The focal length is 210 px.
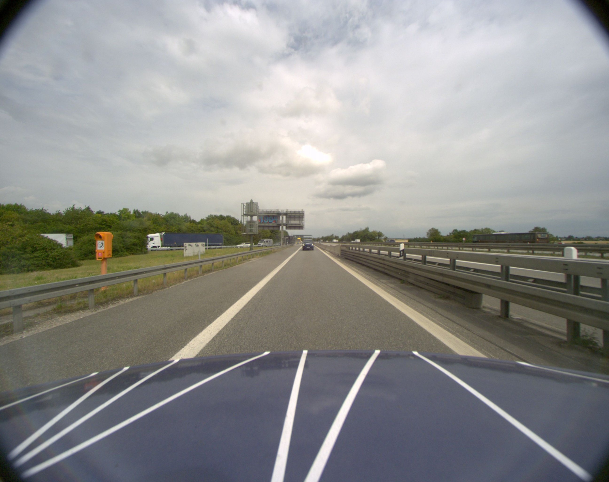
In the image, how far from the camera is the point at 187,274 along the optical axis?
1078cm

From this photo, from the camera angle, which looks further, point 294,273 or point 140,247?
point 140,247

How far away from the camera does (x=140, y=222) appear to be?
5176 cm

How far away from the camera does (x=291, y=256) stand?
22.9 m

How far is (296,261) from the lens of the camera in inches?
669

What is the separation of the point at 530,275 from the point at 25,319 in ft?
34.3

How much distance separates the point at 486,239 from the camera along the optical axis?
4683cm

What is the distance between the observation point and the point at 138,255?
32.5 m

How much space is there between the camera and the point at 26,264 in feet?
47.7

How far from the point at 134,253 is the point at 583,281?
4212 cm

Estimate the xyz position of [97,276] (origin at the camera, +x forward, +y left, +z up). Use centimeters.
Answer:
(1132, 1104, -177)

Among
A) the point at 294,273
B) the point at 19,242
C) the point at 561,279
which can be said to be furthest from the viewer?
the point at 19,242

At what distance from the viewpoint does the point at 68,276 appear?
1161 cm

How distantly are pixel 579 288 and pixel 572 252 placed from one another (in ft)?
63.9

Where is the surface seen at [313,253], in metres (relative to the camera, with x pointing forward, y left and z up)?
(25.94, -0.90, -1.24)

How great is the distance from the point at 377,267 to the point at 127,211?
263 ft

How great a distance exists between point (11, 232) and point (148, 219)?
47.8m

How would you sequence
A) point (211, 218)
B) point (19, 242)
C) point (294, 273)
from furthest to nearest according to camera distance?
point (211, 218) > point (19, 242) > point (294, 273)

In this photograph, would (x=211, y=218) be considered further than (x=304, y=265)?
Yes

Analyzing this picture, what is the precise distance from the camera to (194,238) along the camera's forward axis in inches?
2002

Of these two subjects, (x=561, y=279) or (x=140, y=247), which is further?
(x=140, y=247)

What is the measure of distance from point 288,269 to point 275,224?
175 feet

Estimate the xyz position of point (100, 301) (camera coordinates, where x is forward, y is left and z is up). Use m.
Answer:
(6.26, 5.99, -1.69)
